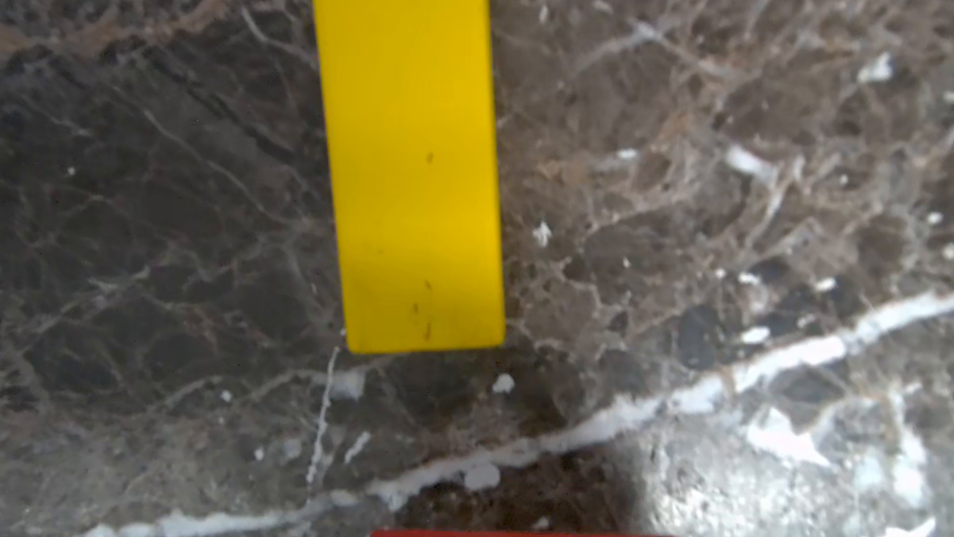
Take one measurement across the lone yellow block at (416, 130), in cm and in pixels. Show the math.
Physical size ~ 2.9 cm
Edges: (326, 136), (494, 126)
Size in the image = sqrt((494 - 326)**2 + (136 - 126)**2) = 168 px
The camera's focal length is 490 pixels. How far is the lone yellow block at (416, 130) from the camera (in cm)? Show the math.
Distance = focal length * physical size / size in the image = 490 * 2.9 / 168 = 8.5 cm
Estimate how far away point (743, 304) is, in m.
0.10
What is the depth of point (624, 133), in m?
0.10
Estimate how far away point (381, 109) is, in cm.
8.5
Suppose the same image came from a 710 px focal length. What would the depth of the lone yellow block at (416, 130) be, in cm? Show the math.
Distance = focal length * physical size / size in the image = 710 * 2.9 / 168 = 12.3 cm
